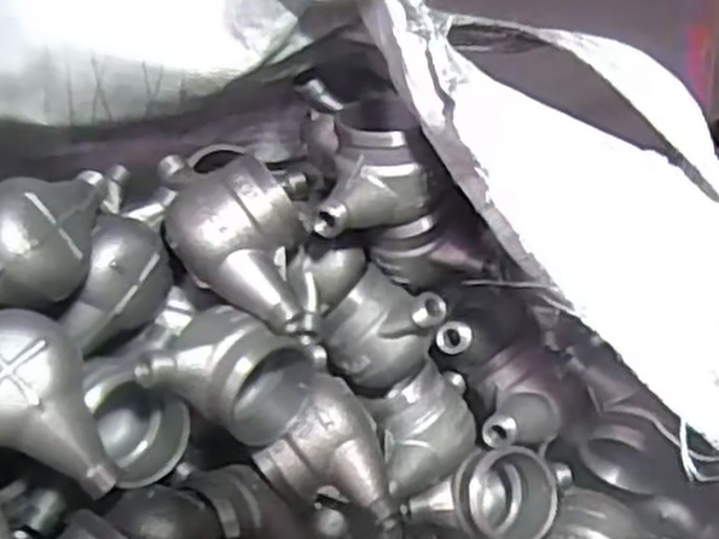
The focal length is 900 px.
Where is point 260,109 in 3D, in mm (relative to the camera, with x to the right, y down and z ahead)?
(-84, -136, 760)

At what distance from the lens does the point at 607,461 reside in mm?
747

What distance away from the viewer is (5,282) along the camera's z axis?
532 mm

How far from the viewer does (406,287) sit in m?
0.716

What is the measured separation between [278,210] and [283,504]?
0.683 ft

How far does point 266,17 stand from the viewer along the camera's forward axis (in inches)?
23.06

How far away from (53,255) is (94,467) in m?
0.131

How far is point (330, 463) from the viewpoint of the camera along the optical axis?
2.075 ft

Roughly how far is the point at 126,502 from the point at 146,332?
124 mm

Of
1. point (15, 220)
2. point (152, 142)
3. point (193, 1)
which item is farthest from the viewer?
point (152, 142)

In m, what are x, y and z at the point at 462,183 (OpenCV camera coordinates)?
(0.070, -0.059, 0.618)

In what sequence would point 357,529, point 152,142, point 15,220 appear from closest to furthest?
point 15,220
point 357,529
point 152,142

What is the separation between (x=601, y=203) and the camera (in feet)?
1.913

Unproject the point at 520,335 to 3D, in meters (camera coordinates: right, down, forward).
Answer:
(0.134, 0.055, 0.755)

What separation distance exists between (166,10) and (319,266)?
0.216m

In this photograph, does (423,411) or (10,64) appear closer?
(10,64)

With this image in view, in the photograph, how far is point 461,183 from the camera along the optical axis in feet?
2.029

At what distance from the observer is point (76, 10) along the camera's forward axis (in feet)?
1.952

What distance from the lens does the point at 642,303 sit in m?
0.586

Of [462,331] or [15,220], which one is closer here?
[15,220]

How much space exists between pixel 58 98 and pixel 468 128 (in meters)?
0.281

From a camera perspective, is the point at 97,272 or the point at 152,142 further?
the point at 152,142

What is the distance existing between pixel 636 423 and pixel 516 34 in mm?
315
